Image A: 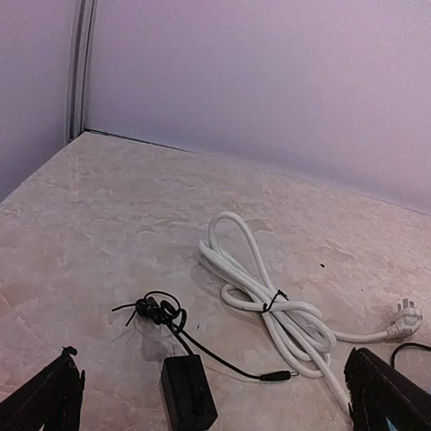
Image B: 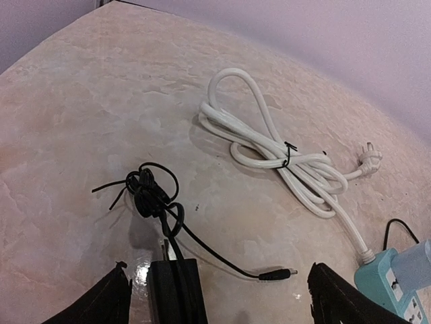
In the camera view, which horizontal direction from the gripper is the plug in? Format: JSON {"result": "right"}
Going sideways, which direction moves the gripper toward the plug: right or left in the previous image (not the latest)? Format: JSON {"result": "right"}
